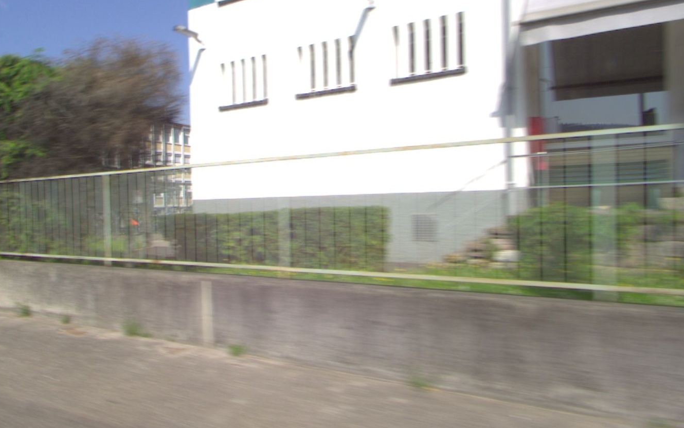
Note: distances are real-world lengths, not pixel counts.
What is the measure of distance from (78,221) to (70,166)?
2.34ft

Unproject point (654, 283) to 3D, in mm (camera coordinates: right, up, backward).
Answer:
(3189, -694, -5583)

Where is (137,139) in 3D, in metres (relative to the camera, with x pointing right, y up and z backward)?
(-2.41, 0.84, -5.70)

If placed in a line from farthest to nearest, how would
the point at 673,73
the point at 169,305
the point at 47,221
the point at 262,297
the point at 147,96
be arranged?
1. the point at 673,73
2. the point at 47,221
3. the point at 147,96
4. the point at 169,305
5. the point at 262,297

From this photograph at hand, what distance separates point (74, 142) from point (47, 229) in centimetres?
142

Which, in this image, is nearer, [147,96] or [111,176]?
[147,96]

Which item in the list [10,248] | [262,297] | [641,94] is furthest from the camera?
[641,94]

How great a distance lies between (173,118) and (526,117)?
552 cm

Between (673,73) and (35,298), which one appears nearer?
(35,298)

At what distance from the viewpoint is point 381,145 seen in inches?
369

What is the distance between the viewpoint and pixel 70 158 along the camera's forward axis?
6448mm

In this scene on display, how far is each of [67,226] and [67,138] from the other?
1.12m

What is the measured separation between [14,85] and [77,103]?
139 centimetres

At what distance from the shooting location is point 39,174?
6.26 metres

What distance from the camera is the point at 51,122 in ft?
19.4

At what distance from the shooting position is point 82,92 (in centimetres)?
586

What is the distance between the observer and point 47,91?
6.10 m

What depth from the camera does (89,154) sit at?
606cm

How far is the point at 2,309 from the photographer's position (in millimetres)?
6523

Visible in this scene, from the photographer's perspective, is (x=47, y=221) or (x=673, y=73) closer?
(x=47, y=221)

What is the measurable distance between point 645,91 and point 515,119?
13.2 meters

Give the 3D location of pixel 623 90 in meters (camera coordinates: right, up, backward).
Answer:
(9.81, 4.17, -18.95)

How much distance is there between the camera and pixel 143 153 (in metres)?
6.53
